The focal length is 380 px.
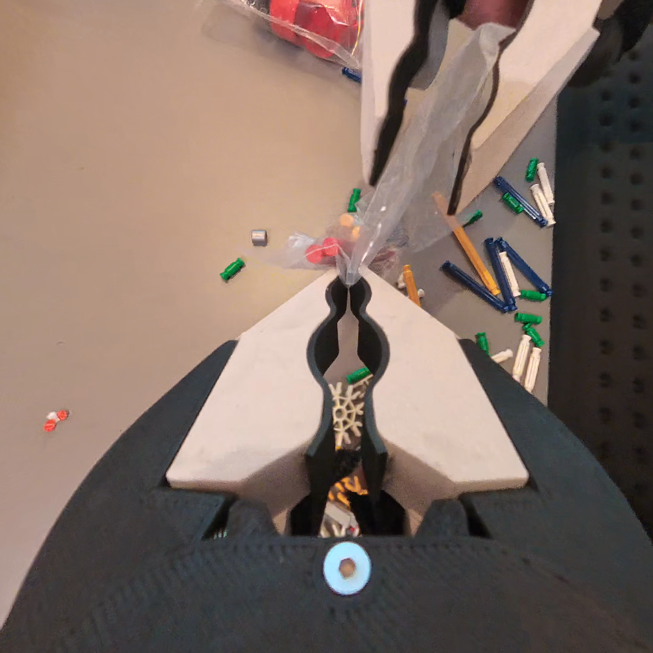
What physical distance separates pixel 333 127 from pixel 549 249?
0.186 m

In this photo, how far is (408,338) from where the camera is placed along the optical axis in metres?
0.095

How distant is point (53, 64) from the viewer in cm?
27.2

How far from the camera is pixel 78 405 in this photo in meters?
0.243

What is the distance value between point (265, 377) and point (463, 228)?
0.759ft

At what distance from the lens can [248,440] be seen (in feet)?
0.238

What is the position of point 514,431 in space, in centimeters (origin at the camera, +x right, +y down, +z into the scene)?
(3.6, 2.0, 7.1)

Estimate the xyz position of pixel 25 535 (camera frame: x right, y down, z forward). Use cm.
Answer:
(-16.9, 11.7, 23.3)

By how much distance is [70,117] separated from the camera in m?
0.267

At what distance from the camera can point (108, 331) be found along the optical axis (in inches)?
9.81

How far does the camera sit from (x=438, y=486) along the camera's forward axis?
0.210 ft

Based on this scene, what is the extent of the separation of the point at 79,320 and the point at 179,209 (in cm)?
9.5

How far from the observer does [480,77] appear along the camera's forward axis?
0.365 ft

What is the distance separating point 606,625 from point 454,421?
0.113 ft

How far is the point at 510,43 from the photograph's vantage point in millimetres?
109

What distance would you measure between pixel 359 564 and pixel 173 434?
42 millimetres

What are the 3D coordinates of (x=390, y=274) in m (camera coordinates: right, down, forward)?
(0.046, -0.037, 0.258)

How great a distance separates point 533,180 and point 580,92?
3.00 inches
